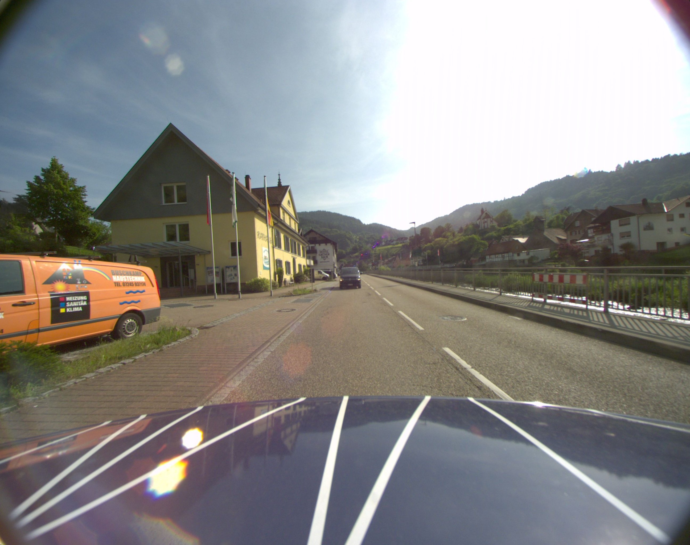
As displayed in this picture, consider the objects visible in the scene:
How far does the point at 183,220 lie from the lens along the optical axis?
65.4ft

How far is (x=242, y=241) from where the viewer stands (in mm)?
19833

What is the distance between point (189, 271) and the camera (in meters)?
19.3

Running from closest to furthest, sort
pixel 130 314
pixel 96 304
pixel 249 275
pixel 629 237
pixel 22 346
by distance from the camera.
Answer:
1. pixel 22 346
2. pixel 96 304
3. pixel 130 314
4. pixel 249 275
5. pixel 629 237

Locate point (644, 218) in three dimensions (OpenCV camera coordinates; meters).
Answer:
(56.89, -10.81, 46.29)

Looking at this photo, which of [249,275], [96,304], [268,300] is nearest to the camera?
[96,304]

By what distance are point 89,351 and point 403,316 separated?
8391mm

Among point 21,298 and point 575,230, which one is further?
point 575,230

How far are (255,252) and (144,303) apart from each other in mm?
14179

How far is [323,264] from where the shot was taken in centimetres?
6622

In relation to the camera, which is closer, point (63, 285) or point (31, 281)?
point (31, 281)

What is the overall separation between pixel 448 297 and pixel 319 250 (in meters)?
55.3

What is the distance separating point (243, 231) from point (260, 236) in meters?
1.43

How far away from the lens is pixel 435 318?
26.4 feet

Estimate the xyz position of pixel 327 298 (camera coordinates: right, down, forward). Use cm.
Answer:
(-121, 145, 1524)

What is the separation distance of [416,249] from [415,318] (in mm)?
19217

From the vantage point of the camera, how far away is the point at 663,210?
4583 cm

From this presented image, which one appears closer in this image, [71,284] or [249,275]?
[71,284]

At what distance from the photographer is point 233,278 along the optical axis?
62.2ft

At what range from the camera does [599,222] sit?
53.9 metres

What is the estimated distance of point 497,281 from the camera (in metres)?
11.2

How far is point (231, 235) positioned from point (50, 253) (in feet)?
39.3

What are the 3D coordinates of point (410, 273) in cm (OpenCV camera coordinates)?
(753, -14, 2852)
